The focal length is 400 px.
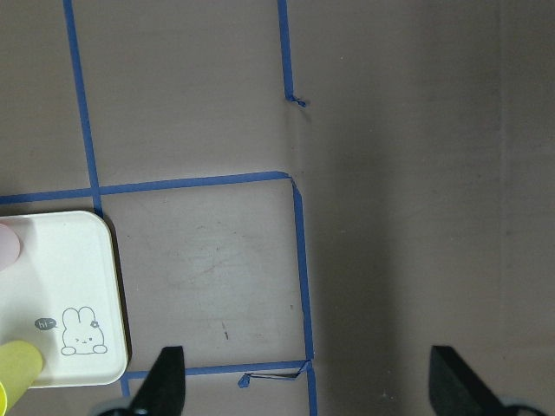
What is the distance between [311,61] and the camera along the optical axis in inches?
17.80

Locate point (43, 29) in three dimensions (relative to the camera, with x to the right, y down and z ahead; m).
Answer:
(-0.268, -0.205, 0.455)

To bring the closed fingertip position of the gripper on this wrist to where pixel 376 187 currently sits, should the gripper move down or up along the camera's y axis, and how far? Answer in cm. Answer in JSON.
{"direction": "up", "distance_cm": 8.3}

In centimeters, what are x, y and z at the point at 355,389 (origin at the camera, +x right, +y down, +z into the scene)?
(9.6, 22.8, 51.0)

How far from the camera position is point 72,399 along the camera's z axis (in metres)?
0.522

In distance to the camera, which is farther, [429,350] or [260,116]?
[429,350]

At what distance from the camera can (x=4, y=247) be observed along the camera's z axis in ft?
1.502

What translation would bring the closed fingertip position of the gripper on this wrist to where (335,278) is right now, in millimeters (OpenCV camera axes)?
(55, 27, 329)

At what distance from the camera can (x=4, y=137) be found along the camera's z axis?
1.560 feet

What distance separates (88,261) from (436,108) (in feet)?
1.480

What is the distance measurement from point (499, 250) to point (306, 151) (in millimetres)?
259

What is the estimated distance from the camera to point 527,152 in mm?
461

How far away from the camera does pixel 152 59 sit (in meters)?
0.457

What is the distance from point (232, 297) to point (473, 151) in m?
0.333

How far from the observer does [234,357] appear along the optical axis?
1.667 feet

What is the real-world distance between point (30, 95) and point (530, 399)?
2.344 ft

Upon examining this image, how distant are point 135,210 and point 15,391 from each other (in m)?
0.239

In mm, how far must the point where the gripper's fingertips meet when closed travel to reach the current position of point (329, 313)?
347

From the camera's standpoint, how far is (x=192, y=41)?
1.485 feet

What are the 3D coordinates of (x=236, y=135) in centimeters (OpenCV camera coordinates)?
(-5.0, -8.6, 46.7)

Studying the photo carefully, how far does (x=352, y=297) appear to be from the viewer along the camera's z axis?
19.39 inches

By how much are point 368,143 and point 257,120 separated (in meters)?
0.130

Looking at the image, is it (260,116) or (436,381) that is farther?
(260,116)

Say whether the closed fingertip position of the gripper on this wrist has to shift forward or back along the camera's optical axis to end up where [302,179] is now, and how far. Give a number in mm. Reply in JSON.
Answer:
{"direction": "forward", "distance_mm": 313}
